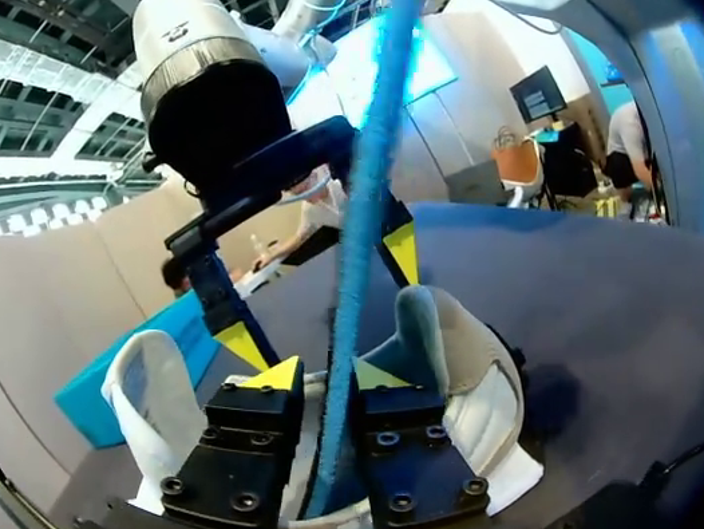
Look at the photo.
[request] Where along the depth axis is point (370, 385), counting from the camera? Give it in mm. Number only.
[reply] 89
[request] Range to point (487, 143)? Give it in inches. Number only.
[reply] 75.5
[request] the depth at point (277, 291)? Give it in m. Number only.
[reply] 0.790
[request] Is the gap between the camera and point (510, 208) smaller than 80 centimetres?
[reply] Yes
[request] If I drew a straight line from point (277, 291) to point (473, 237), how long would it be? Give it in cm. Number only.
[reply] 56.0
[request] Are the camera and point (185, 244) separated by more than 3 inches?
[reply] Yes
